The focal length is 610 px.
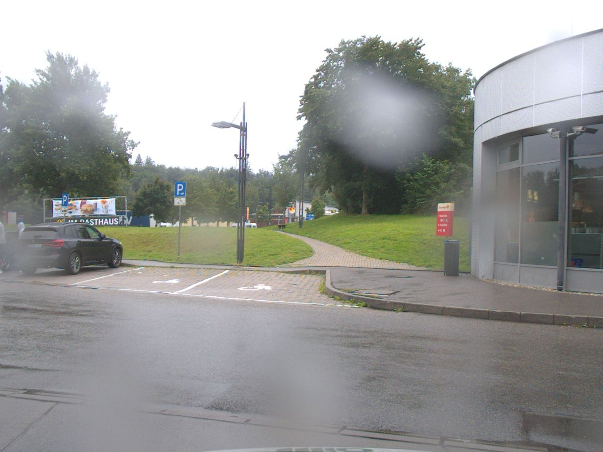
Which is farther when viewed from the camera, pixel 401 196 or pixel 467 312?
pixel 401 196

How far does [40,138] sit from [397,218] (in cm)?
3485

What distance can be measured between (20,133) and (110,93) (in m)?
8.35

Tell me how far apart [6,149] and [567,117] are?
159 ft

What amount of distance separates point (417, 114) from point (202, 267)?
78.8 ft

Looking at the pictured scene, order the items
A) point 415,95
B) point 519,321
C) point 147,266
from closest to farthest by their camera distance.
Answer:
1. point 519,321
2. point 147,266
3. point 415,95

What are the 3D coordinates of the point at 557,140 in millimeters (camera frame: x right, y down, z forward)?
(5863, -1864, 14013)

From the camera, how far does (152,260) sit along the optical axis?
984 inches

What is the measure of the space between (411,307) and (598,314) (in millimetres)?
3057

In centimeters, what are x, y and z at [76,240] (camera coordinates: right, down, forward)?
(-749, 45, 2016)

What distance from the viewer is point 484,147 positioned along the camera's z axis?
17.0 meters

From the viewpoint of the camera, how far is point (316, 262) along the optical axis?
889 inches

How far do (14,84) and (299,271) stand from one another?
3873 cm

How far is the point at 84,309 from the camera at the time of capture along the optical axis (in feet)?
37.7

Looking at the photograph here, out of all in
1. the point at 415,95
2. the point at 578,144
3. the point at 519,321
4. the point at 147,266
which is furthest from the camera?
the point at 415,95

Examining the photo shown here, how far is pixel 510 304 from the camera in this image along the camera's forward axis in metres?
11.0

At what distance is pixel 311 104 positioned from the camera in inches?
1732

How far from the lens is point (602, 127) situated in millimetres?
14396

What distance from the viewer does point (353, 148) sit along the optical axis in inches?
1801

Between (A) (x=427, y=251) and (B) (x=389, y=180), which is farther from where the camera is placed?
(B) (x=389, y=180)

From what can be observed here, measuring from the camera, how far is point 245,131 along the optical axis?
2309 centimetres

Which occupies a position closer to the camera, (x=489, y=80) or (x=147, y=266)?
(x=489, y=80)

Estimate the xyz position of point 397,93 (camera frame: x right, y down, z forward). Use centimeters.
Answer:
(653, -862, 4157)
